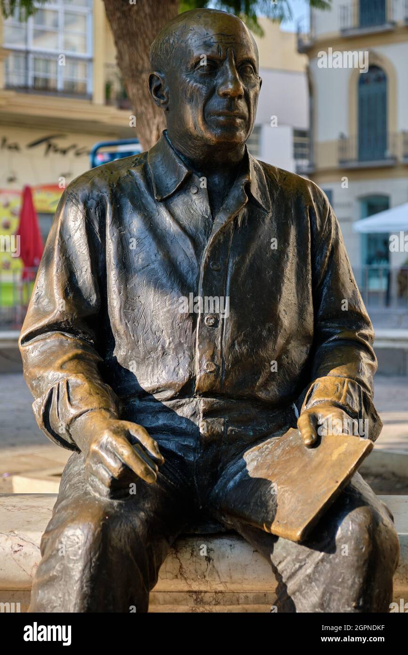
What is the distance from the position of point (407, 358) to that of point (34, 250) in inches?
247

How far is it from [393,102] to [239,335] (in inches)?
1033

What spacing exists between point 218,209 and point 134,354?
19.5 inches

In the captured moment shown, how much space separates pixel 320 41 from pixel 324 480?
1084 inches

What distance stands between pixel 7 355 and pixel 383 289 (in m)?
6.48

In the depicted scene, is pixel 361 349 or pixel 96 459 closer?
pixel 96 459

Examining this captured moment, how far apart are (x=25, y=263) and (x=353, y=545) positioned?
12163 millimetres

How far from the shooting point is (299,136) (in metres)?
34.5

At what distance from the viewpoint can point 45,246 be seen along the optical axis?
9.09ft

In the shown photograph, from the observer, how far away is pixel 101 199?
2.63m

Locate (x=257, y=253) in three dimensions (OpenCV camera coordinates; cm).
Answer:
(16, -22, 258)

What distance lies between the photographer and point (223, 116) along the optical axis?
2.45 m

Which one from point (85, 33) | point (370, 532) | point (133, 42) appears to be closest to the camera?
point (370, 532)

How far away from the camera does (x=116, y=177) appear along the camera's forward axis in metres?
2.69

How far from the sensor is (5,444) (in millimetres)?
6547

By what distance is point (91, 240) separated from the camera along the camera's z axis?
103 inches

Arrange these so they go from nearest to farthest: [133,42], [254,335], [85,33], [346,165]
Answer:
[254,335] → [133,42] → [85,33] → [346,165]

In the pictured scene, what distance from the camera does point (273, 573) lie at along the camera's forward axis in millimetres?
2318

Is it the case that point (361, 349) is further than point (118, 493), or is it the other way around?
point (361, 349)

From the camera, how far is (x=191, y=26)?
2.51 meters

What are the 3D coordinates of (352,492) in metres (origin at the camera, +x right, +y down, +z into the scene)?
(0.36, 0.40, 2.17)

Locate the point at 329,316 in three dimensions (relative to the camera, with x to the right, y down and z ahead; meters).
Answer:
(0.38, -0.03, 2.70)

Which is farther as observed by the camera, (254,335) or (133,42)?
(133,42)
